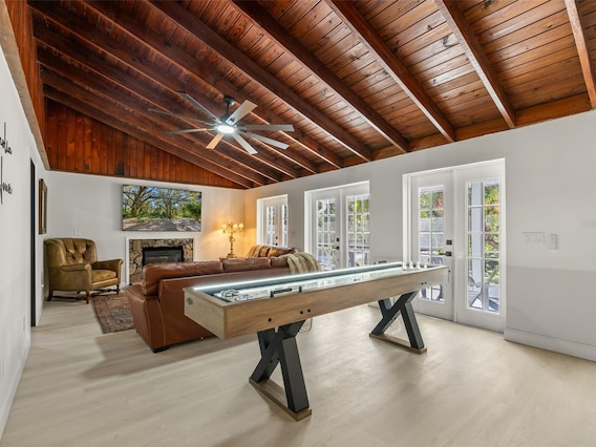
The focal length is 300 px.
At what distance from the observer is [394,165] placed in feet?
14.7

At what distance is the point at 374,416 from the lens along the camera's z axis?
6.52 ft

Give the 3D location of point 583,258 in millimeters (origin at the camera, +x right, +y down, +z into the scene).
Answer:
(2688, 332, 2934)

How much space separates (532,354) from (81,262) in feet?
21.0

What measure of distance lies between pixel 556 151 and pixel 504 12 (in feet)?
4.98

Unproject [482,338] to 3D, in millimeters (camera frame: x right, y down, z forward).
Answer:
(2036, 1276, 3395)

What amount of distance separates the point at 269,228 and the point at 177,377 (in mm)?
5032

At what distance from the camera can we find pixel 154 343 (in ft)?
9.31

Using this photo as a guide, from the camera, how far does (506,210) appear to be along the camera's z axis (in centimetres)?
344

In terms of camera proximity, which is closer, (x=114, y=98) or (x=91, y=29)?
(x=91, y=29)

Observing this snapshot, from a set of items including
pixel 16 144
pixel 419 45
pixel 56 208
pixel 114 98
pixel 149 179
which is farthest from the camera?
pixel 149 179

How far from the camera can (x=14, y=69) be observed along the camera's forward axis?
204 cm

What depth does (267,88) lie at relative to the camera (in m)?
3.43

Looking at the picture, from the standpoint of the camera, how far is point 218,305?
1654 millimetres

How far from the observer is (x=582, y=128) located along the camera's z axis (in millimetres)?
2944

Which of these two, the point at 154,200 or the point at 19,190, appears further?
the point at 154,200

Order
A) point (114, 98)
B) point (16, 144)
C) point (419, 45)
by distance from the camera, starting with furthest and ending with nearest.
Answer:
1. point (114, 98)
2. point (419, 45)
3. point (16, 144)

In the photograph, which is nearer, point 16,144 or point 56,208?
point 16,144

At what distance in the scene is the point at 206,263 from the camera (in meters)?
3.16

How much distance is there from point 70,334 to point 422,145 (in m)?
5.02

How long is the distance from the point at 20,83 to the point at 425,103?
376cm

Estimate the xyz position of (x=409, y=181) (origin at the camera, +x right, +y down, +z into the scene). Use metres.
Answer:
(1.62, -0.62, 4.42)

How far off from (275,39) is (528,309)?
374 centimetres
